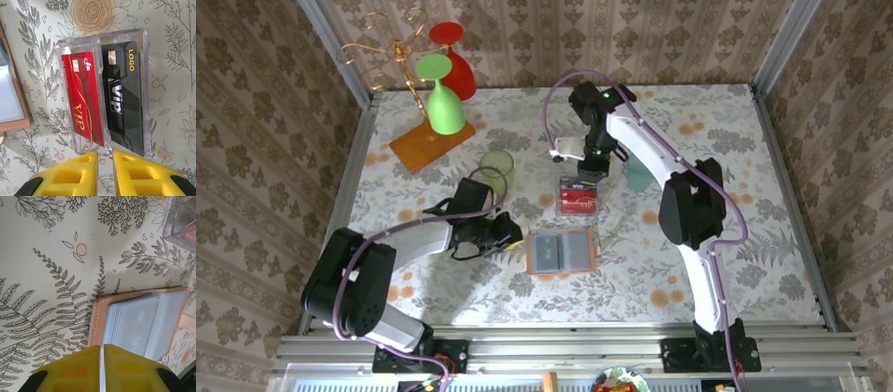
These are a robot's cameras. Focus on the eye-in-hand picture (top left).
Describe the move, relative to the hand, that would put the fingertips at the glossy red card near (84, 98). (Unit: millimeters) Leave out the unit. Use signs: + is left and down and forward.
+19, -9, +64
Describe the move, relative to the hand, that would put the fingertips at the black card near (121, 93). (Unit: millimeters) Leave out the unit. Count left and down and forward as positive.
-13, -20, +50
